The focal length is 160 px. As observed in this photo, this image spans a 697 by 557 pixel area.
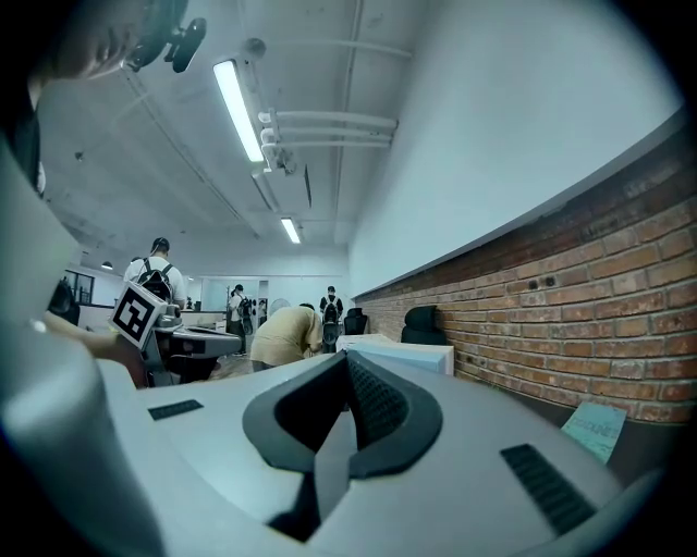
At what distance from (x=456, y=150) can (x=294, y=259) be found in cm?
474.3

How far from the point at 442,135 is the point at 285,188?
210.7 cm

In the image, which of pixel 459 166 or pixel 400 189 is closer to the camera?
pixel 459 166

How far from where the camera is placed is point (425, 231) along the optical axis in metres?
1.013

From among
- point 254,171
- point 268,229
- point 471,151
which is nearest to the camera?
point 471,151

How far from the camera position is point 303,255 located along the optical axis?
4.875 meters

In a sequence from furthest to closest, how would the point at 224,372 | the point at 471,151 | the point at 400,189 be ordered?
the point at 224,372 → the point at 400,189 → the point at 471,151

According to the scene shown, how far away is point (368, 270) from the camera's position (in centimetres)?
259.7

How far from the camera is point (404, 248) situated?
1.327 metres

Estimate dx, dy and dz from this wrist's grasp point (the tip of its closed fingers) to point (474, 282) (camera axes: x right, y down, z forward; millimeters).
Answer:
(676, -4, 658)

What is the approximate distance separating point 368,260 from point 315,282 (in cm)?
262.0

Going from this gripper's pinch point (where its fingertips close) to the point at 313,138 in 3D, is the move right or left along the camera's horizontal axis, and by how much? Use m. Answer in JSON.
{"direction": "left", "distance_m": 0.381}

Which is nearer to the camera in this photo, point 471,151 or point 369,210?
point 471,151

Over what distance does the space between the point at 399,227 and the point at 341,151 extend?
4.683ft

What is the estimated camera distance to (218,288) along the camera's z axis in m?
4.160

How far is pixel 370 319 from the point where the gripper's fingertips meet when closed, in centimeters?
302.6

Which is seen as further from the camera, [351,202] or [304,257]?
[304,257]

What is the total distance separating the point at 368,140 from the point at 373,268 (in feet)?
5.256

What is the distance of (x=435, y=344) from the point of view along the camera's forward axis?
896mm

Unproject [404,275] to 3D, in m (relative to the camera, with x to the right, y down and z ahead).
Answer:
(0.477, 0.023, 1.402)

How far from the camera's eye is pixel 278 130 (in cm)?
121.3

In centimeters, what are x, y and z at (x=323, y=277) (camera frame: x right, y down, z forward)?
(-77.7, 14.1, 484.2)

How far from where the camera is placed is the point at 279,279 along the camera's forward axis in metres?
4.690

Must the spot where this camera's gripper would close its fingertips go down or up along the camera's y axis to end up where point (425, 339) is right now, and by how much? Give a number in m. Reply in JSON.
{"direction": "down", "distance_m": 0.398}

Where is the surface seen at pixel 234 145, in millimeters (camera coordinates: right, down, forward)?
(-1695, -1884, 1751)

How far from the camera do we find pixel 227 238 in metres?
4.433

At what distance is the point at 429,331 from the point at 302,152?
2.592 metres
